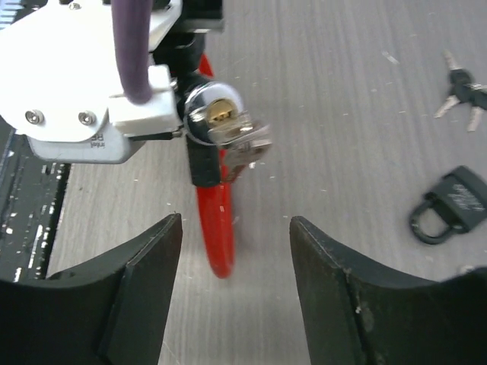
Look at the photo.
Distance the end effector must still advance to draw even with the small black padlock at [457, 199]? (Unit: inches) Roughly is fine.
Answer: ~4 inches.
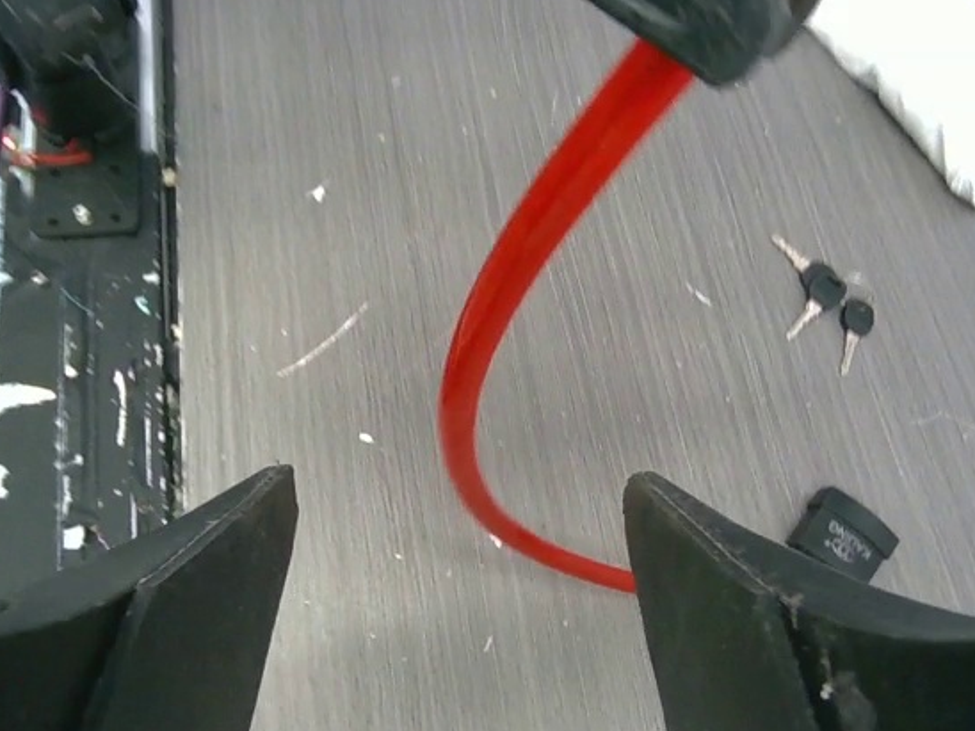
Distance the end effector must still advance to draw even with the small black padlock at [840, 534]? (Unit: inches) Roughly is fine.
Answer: ~6 inches.
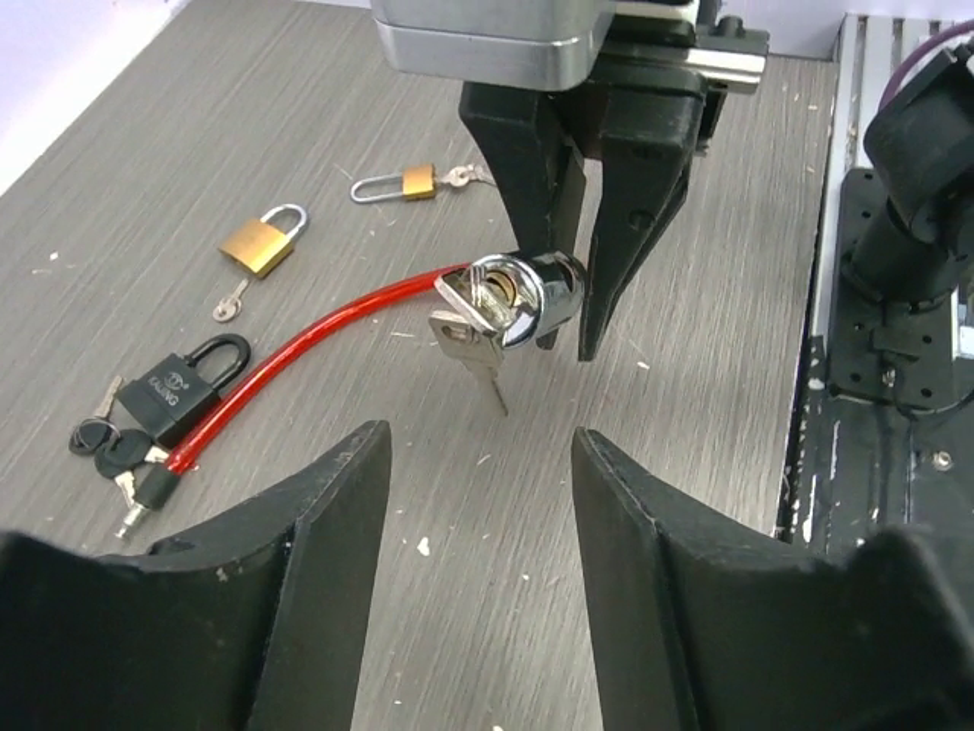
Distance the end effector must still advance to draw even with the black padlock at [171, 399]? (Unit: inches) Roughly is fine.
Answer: ~6 inches.
